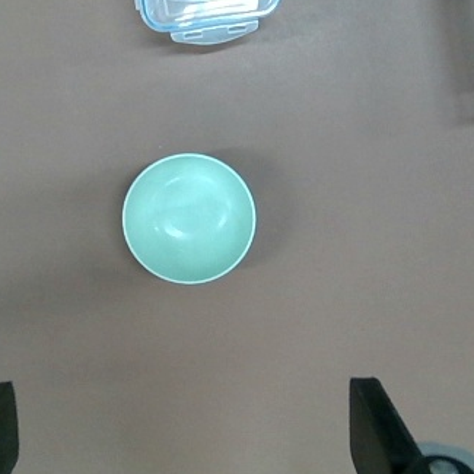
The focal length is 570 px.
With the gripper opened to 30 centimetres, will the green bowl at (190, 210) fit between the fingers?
yes

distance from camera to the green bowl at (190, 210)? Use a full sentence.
From where the picture was taken, the green bowl at (190, 210) is about 0.609 metres away.

